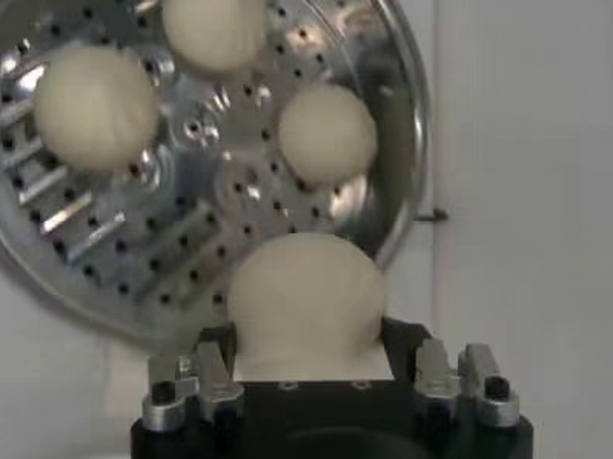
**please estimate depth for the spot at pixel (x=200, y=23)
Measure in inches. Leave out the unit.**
12.9

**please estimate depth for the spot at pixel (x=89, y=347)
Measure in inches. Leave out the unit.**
17.4

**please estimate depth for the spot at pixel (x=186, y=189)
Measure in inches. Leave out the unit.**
13.6

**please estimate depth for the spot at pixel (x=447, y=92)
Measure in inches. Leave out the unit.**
24.3

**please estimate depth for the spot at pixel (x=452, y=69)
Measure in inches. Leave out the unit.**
24.3

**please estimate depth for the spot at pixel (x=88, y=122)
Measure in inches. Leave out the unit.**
11.3

